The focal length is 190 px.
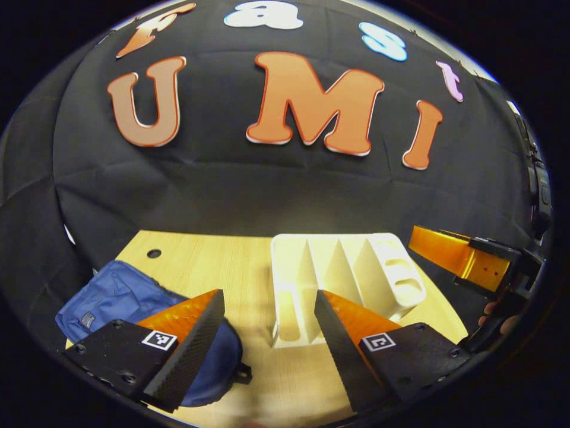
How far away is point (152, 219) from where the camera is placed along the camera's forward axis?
1.994ft

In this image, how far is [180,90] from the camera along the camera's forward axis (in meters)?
0.340

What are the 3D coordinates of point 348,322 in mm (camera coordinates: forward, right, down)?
(96, 41, 75)

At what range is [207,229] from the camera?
67.7 cm

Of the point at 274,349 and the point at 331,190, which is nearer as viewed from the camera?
the point at 274,349

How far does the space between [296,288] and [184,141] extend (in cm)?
57.0

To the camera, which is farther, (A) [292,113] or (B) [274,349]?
(A) [292,113]

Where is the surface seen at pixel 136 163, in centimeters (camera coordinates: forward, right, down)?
(45.7, -47.5, -19.3)

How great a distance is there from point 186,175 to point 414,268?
2.329 feet

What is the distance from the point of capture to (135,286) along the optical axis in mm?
303

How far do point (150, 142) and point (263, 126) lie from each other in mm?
340

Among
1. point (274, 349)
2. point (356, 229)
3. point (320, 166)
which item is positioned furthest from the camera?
point (356, 229)

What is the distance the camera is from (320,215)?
695mm

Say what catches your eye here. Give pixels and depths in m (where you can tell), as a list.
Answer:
- white slotted bookshelf (356, 267)
- light wooden table (220, 261): 0.566 m
- blue schoolbag (125, 297): 0.262 m

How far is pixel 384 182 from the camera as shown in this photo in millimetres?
597

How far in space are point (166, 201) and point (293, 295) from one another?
0.544 meters

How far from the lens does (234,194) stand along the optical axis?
0.596 m

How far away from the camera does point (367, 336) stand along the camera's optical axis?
7.7 cm
